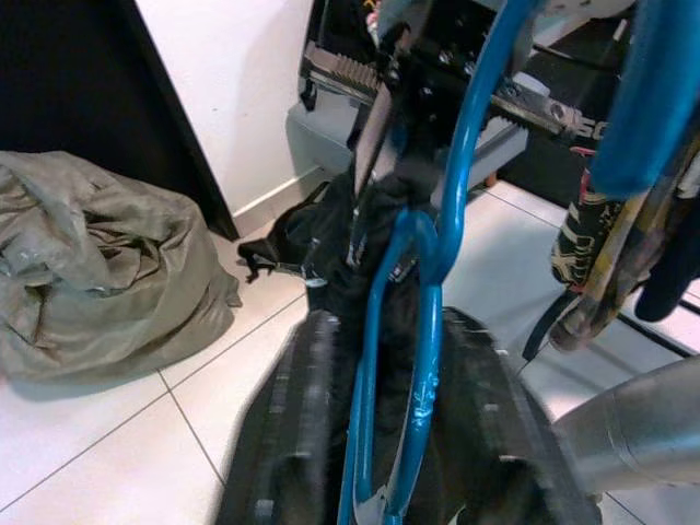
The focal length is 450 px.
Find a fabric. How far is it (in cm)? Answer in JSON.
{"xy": [115, 284], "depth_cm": 90.7}
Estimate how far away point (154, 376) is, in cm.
107.8
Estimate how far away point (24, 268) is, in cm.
85.9
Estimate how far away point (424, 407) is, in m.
0.082
